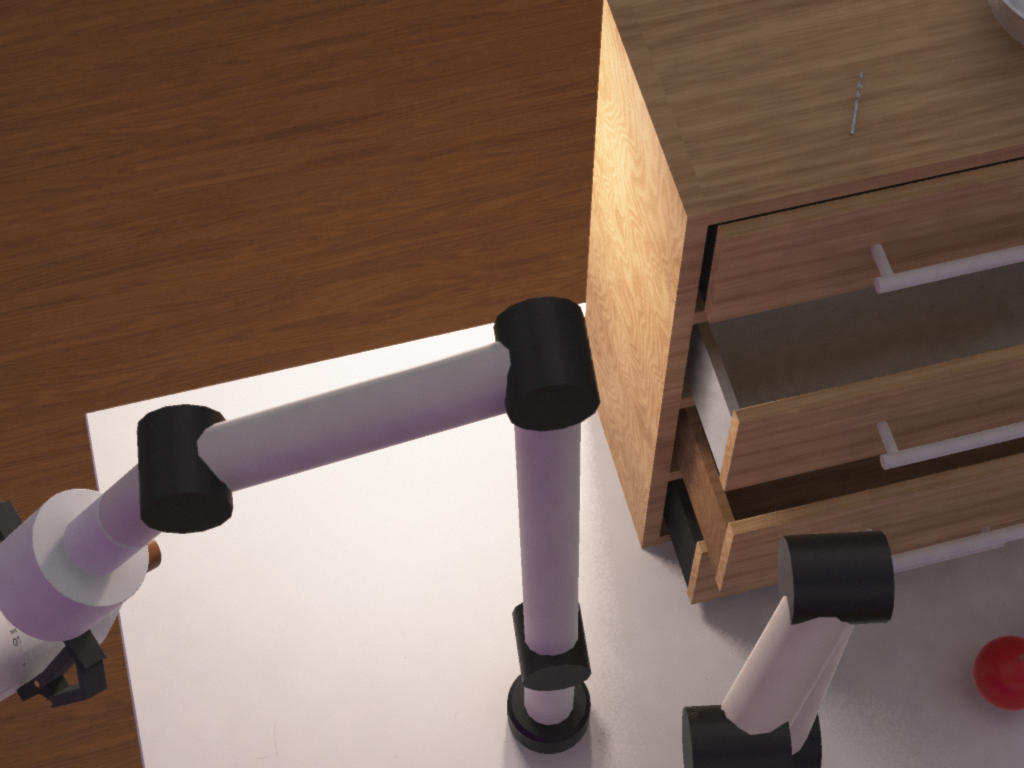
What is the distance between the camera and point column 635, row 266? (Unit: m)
1.40 m.
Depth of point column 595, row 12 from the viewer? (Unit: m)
3.15 m.
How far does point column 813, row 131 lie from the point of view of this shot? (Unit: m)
1.24 m.
